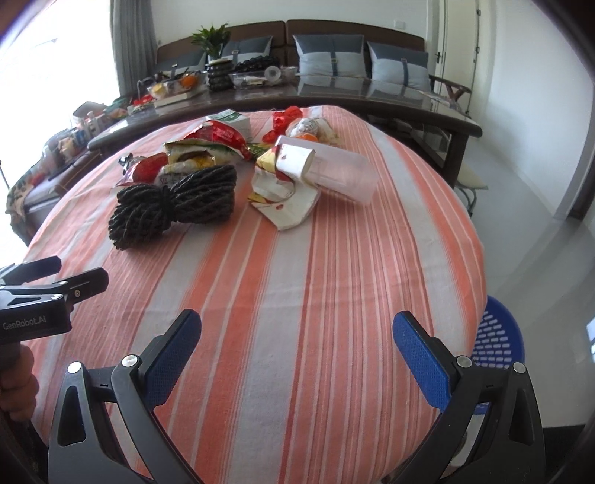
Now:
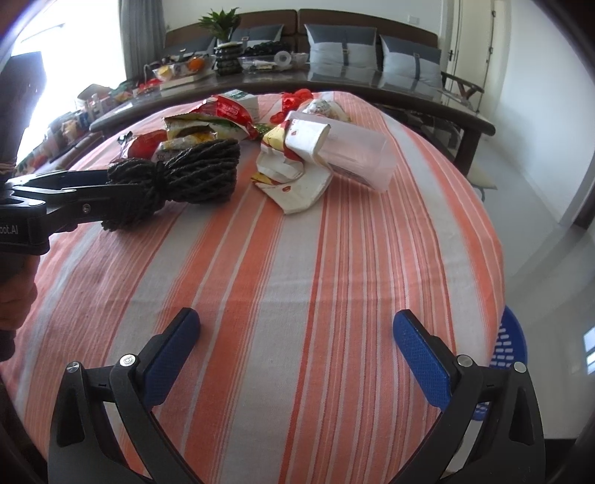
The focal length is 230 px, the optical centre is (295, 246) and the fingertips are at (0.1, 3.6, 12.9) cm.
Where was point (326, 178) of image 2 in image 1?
[314, 197]
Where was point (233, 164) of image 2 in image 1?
[231, 187]
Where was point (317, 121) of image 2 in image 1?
[304, 146]
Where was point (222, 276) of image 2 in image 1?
[227, 287]
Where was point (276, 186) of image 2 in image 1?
[270, 205]
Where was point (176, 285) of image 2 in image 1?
[186, 296]
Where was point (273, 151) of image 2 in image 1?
[266, 173]
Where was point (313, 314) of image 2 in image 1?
[305, 315]
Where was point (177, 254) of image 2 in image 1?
[185, 269]
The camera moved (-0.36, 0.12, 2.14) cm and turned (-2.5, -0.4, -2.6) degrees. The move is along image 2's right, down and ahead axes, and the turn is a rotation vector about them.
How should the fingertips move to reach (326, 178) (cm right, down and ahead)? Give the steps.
In image 1: (314, 197)
Lens distortion: small
With the camera's turn undone = (314, 197) rotated by (2.5, 0.4, 2.6) degrees = (318, 187)
Disparity in y = 187 - 178 = 9 px, too small to triangulate
Depth: about 16.0 cm
Right of the camera: about 2.2 cm
Down from the camera: about -4.9 cm
From the fingertips = (right, down, depth) - fingertips = (2.2, -4.9, 16.0) - (0.1, 3.6, 12.9) = (2.1, -8.5, 3.1) cm
Is that point where the fingertips would close? no
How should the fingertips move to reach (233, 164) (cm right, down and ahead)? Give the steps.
In image 1: (231, 187)
Lens distortion: small
With the camera's turn undone = (231, 187) rotated by (2.5, 0.4, 2.6) degrees = (235, 173)
Disparity in y = 173 - 164 = 9 px, too small to triangulate
Depth: about 14.9 cm
Right of the camera: about -4.3 cm
Down from the camera: about -5.7 cm
From the fingertips = (right, down, depth) - fingertips = (-4.3, -5.7, 14.9) - (0.1, 3.6, 12.9) = (-4.4, -9.3, 2.0) cm
Is that point where the fingertips would close? no
